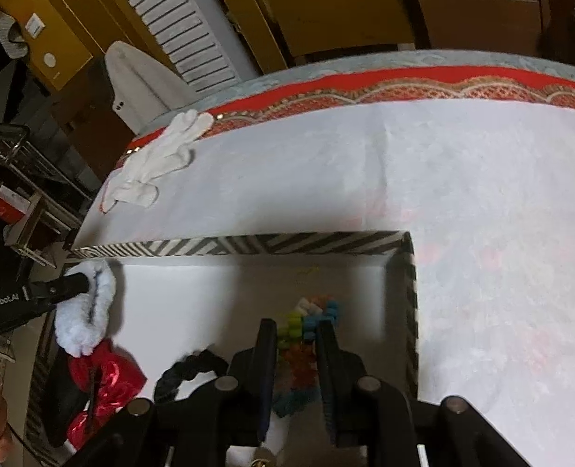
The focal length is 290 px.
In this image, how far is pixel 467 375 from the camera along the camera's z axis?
0.112 meters

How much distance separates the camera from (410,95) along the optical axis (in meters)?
0.238

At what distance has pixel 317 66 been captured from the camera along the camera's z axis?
12.96 inches

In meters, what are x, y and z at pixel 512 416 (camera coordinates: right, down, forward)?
(0.115, 0.090, 0.088)

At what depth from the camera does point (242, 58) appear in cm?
88.2

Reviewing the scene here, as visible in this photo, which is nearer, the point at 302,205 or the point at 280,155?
the point at 302,205

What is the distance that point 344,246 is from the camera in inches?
5.83

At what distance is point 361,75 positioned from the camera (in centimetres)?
28.5

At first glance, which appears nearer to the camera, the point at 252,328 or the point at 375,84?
the point at 252,328

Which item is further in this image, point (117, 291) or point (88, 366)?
point (117, 291)

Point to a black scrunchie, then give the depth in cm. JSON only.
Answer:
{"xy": [185, 373], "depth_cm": 15.7}

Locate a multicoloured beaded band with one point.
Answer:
[305, 337]

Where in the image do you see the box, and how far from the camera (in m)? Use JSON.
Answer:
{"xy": [410, 309], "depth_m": 0.114}

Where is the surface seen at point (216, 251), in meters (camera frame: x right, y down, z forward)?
(-0.046, 0.012, 0.183)

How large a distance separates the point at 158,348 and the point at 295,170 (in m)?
0.176

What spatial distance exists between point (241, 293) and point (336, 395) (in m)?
0.121

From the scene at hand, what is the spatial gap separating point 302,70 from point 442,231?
288mm

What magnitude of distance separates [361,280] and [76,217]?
233.3 centimetres

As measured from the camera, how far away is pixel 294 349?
0.118 m

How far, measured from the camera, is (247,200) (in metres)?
0.234
